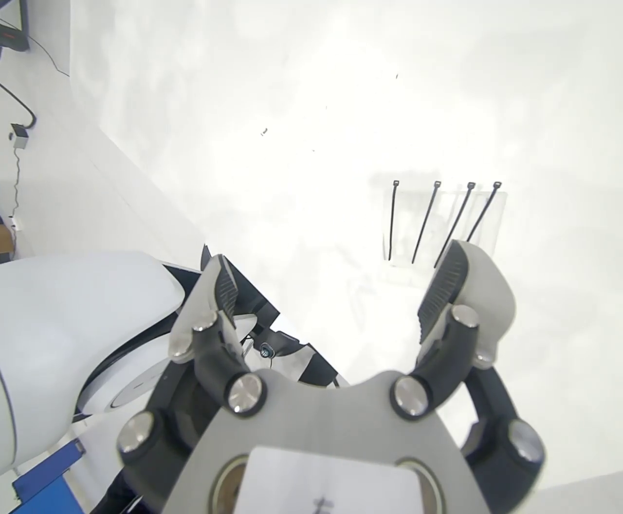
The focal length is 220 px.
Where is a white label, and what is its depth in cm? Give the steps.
Position in the image: (282, 481)
Edges: (243, 480), (418, 480)
Apparent span = 418 - 243 = 175 px
Real span: about 3.5 cm
Depth = focal length * real span / apparent span = 220 * 3.5 / 175 = 4.4 cm
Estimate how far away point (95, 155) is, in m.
1.76
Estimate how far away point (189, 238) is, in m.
1.55
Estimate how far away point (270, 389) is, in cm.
5.8
